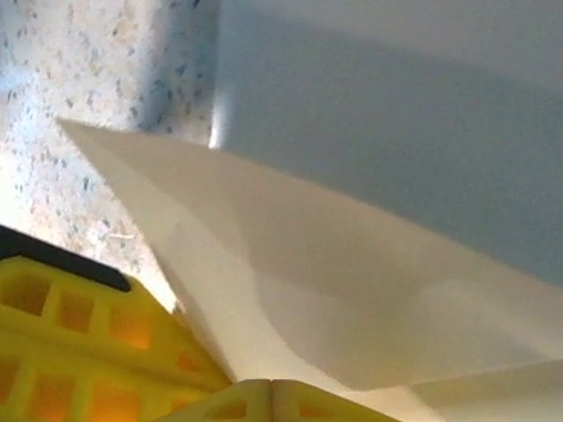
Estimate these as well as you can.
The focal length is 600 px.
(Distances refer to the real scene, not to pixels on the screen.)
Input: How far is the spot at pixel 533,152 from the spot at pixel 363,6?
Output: 3.2 centimetres
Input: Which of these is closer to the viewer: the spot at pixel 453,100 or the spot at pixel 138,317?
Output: the spot at pixel 453,100
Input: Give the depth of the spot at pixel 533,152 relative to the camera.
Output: 7.5 centimetres
